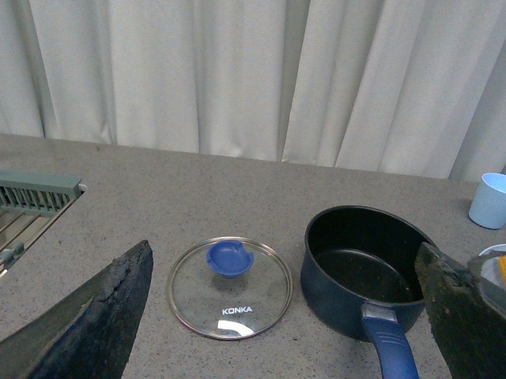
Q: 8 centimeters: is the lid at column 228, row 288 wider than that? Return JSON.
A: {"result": true}
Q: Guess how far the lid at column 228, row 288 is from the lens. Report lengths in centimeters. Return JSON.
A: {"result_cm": 41.9}
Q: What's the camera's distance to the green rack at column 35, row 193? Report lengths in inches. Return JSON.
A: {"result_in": 24.3}
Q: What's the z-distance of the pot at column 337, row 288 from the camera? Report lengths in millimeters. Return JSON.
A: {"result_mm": 330}
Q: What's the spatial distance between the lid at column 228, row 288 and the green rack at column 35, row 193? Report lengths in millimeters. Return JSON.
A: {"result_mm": 459}
